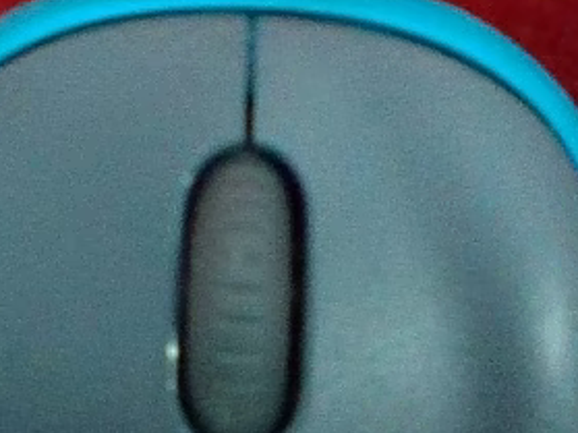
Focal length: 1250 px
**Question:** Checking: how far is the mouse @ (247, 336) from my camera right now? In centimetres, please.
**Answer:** The camera is 9.1 centimetres from the mouse @ (247, 336).

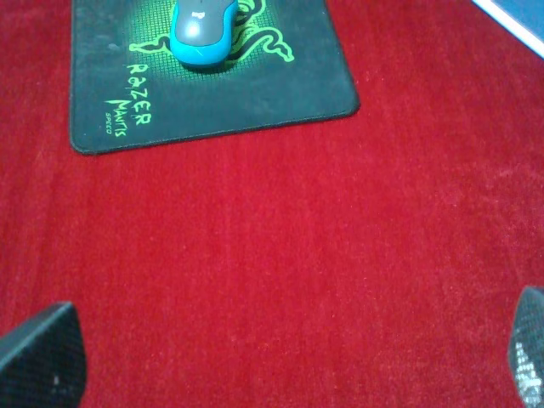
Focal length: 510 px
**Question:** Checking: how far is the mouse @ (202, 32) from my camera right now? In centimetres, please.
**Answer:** The camera is 44.9 centimetres from the mouse @ (202, 32).

